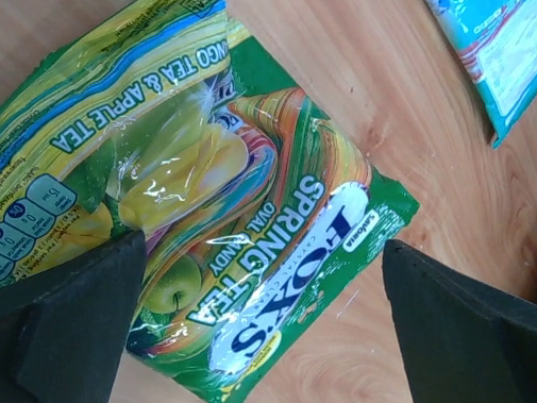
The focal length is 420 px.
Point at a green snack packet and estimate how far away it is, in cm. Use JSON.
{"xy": [162, 127], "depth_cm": 12.5}
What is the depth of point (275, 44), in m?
0.178
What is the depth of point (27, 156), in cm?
11.0
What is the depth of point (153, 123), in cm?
12.3
